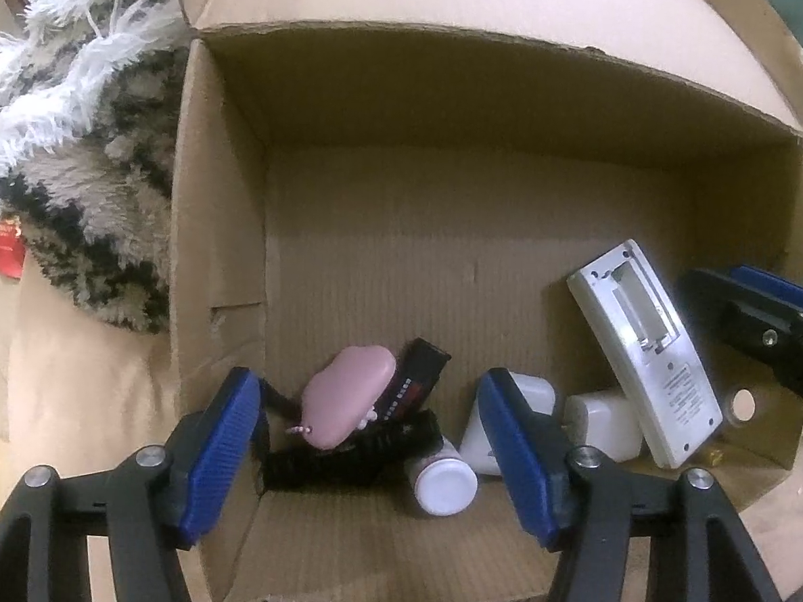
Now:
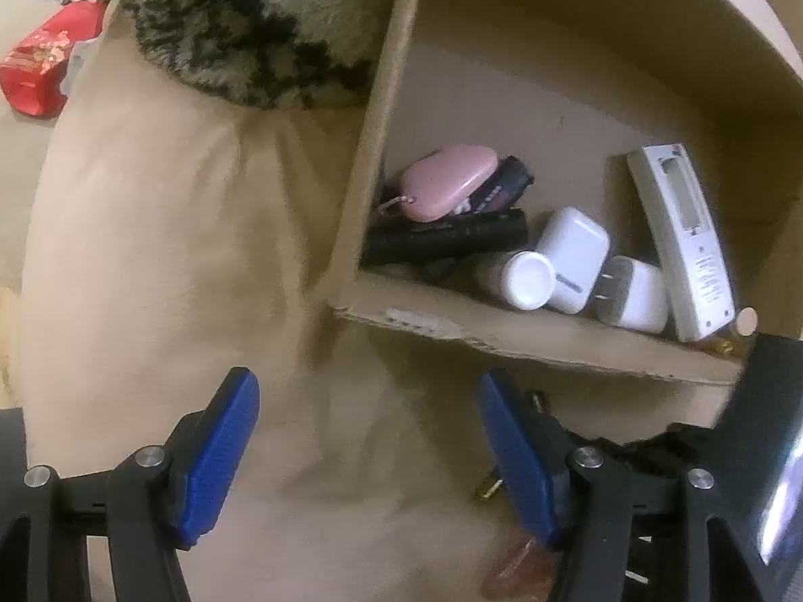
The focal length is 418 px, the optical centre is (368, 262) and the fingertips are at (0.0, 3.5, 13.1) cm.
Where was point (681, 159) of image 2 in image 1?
[634, 260]
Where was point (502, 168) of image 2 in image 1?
[408, 357]
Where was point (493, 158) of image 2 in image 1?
[390, 357]
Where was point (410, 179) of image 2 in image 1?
[308, 401]
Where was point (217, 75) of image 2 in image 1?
[115, 312]
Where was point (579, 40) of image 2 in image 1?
[481, 155]
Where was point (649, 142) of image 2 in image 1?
[590, 254]
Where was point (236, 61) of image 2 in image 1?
[126, 295]
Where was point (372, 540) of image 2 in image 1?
out of view
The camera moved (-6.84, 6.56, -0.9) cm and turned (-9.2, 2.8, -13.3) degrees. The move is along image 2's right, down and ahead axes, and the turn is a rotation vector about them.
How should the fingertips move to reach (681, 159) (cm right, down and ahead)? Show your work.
In image 1: (634, 260)
Lens distortion: too large to triangulate
Estimated depth ~ 20.8 cm
Right of the camera ~ 20.2 cm
Down from the camera ~ -6.6 cm
Offset = (right, down, depth) - fingertips = (20.2, -6.6, 20.8) - (0.0, 3.5, 13.1) = (20.2, -10.1, 7.7) cm
Between the fingers? no
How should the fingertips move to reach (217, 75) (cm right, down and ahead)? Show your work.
In image 1: (115, 312)
Lens distortion: too large to triangulate
Estimated depth ~ 20.7 cm
Right of the camera ~ -8.5 cm
Down from the camera ~ -10.5 cm
Offset = (right, down, depth) - fingertips = (-8.5, -10.5, 20.7) - (0.0, 3.5, 13.1) = (-8.5, -14.0, 7.6) cm
Between the fingers? no
